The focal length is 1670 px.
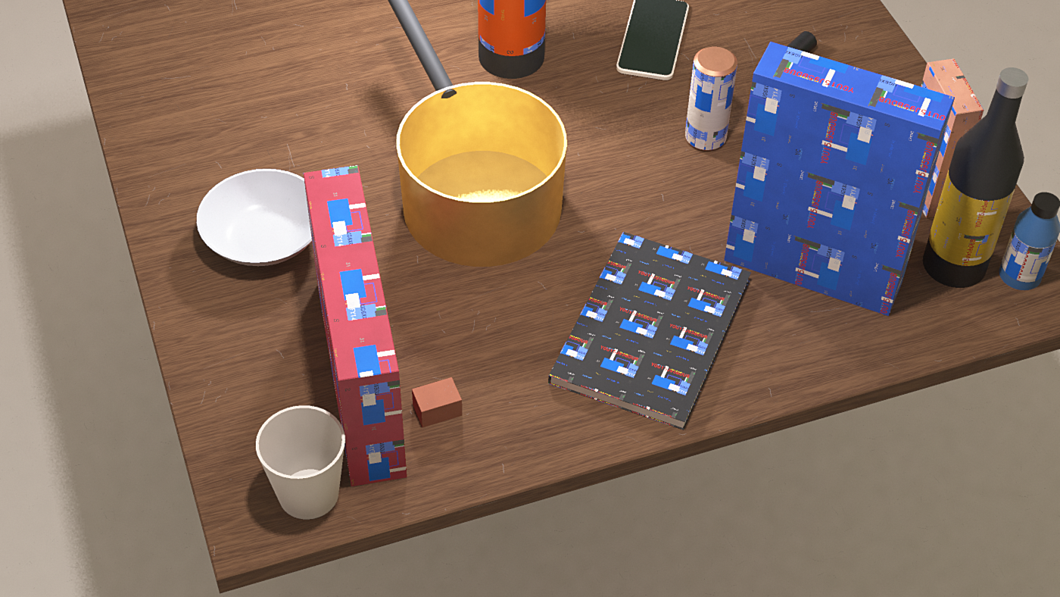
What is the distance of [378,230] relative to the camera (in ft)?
6.62

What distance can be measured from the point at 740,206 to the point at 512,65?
42.0 cm

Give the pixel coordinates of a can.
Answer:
[710, 98]

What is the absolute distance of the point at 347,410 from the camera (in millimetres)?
1676

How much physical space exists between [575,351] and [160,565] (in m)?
1.00

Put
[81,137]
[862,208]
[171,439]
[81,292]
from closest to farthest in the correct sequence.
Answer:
1. [862,208]
2. [171,439]
3. [81,292]
4. [81,137]

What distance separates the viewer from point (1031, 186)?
3134mm

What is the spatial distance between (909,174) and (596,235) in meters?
0.41

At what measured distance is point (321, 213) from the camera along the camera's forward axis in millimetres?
1778

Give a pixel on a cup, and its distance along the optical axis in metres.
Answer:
(303,454), 1.772 metres

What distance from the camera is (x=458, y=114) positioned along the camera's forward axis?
2.05 metres

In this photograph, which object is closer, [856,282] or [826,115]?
[826,115]

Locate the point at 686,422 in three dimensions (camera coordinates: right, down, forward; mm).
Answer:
(173, 137, 1840)

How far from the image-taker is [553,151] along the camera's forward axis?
6.658 feet

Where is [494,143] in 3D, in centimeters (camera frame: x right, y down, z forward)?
(-4.4, -19.4, 209.1)

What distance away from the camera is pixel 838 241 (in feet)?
6.20

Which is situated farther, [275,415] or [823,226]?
[823,226]

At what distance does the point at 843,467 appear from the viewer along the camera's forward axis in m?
2.72

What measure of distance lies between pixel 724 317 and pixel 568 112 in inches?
15.51
